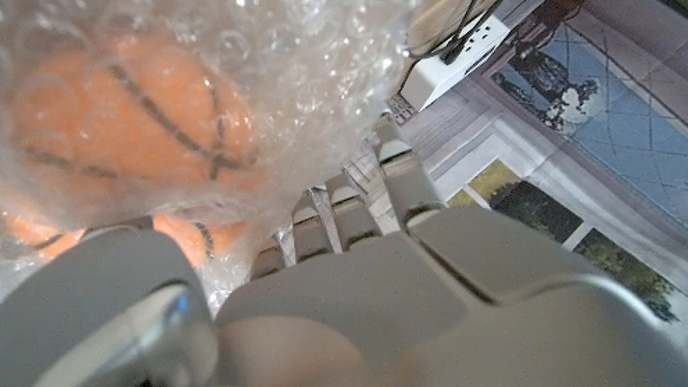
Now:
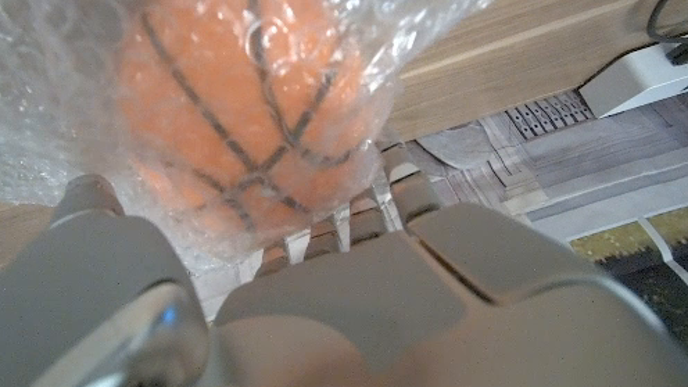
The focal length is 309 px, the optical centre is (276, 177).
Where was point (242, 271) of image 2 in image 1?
out of view
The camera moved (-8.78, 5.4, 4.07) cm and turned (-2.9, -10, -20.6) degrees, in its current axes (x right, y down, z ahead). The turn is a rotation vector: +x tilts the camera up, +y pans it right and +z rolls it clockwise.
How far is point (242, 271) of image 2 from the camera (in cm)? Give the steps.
Match in image 1: out of view, so can't triangulate
Estimated depth ≈ 43.1 cm
